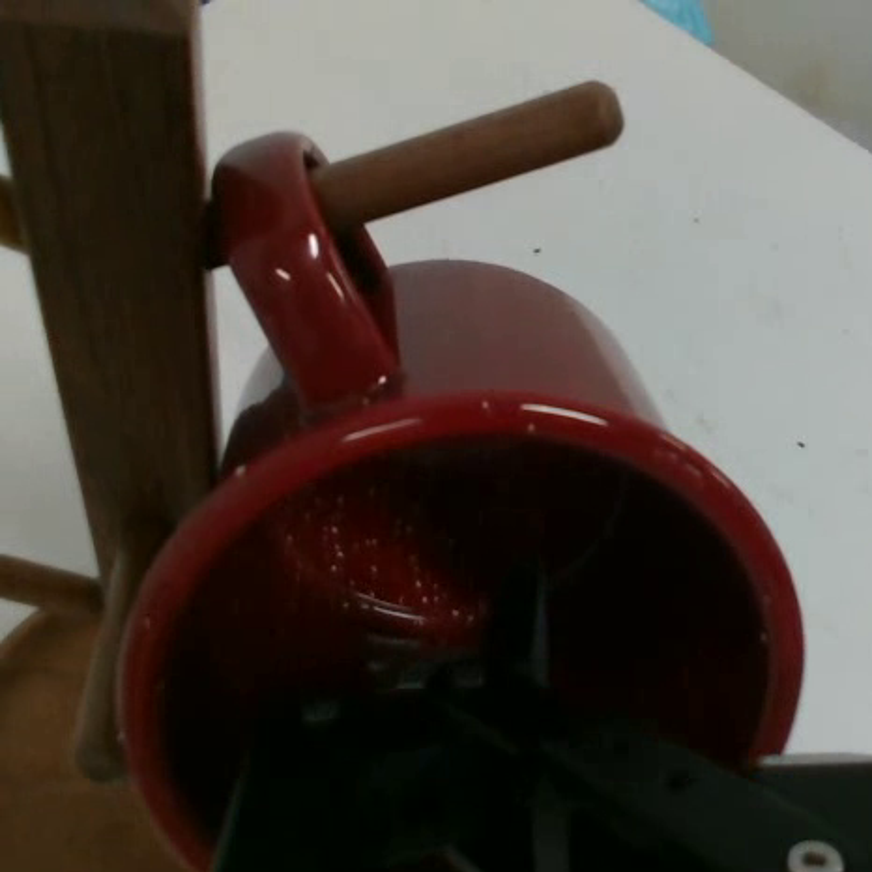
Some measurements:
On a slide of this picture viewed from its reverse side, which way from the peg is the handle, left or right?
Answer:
right
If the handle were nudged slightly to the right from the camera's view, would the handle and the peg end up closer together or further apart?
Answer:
closer together
